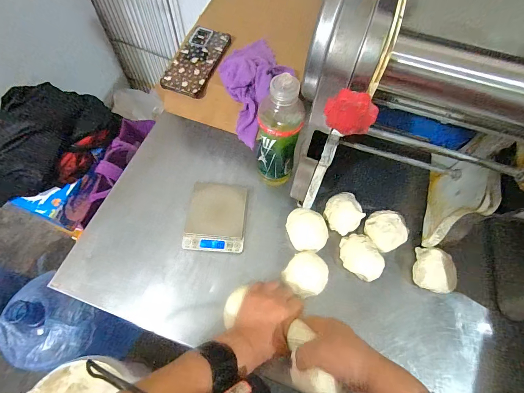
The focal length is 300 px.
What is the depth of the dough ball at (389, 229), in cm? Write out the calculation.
Edge pixels: (363, 231), (409, 231)
Physical span ≈ 8.1 cm
Apparent span = 409 - 363 = 46 px
Depth = focal length × physical span / apparent span = 300 × 8.1 / 46 = 52.8 cm
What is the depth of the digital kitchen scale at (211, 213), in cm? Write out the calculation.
Edge pixels: (214, 182), (214, 251)
Physical span ≈ 12.3 cm
Apparent span = 251 - 182 = 69 px
Depth = focal length × physical span / apparent span = 300 × 12.3 / 69 = 53.5 cm
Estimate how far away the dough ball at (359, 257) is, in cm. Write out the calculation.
Edge pixels: (362, 234), (362, 280)
Physical span ≈ 7.7 cm
Apparent span = 280 - 234 = 46 px
Depth = focal length × physical span / apparent span = 300 × 7.7 / 46 = 50.2 cm
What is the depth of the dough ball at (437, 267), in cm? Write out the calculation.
Edge pixels: (434, 247), (434, 292)
Physical span ≈ 7.5 cm
Apparent span = 292 - 247 = 45 px
Depth = focal length × physical span / apparent span = 300 × 7.5 / 45 = 50.0 cm
